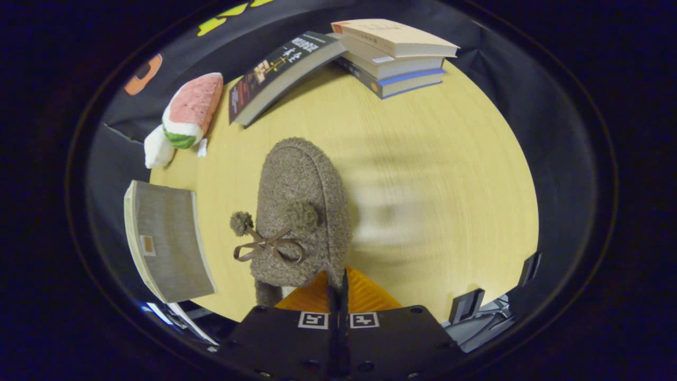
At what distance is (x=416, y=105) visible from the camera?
234 mm

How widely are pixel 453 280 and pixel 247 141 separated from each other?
43.9cm

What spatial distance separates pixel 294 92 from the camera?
0.281 m

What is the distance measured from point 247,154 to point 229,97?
20.3 cm

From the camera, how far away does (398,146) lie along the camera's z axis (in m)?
0.226

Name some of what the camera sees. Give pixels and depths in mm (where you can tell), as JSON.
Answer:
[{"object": "round wooden table", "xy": [449, 174], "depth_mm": 204}, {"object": "brown fuzzy slipper", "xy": [301, 212]}]

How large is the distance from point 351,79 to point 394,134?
172 millimetres

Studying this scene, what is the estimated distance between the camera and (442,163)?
21.0 cm

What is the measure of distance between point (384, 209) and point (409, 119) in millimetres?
168

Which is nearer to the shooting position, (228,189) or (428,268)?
(428,268)

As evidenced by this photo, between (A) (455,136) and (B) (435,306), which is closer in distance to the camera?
(B) (435,306)

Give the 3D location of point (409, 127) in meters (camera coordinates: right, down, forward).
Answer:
(0.100, -0.115, 0.229)

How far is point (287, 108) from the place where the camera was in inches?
10.87

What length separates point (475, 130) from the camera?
20.9 cm

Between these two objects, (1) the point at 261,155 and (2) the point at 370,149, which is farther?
(1) the point at 261,155

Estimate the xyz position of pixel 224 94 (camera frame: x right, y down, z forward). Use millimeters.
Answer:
(-374, -357, 338)

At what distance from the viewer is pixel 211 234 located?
25.4 centimetres

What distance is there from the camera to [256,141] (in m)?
0.273
